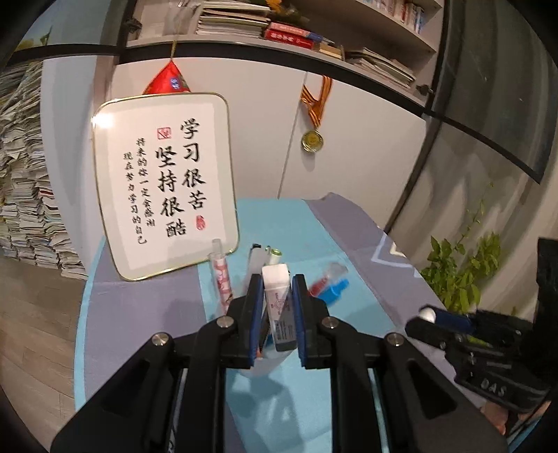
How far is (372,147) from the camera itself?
64.0 cm

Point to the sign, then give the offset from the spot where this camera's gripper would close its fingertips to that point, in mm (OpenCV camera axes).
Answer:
(164, 184), offset (-148, -90, 112)

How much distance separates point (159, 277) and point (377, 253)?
15.30 inches

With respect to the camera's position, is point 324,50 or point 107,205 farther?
point 324,50

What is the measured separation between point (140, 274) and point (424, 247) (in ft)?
3.223

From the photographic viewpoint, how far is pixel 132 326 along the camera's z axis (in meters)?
0.190

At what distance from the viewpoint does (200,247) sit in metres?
0.289

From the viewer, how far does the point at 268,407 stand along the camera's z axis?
0.525ft

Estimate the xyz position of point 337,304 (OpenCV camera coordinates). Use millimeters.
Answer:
(83, 110, 287)

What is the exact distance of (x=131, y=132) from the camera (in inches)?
7.87

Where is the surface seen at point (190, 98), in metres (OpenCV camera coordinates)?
(-0.122, -0.175, 0.234)

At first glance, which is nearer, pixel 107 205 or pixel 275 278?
pixel 275 278

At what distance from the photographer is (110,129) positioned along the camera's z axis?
0.180 m

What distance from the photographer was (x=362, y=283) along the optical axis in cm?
32.7

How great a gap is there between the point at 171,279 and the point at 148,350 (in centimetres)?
22.9

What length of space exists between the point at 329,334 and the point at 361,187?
743 millimetres

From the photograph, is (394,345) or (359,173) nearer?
(394,345)

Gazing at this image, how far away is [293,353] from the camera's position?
21.7 cm
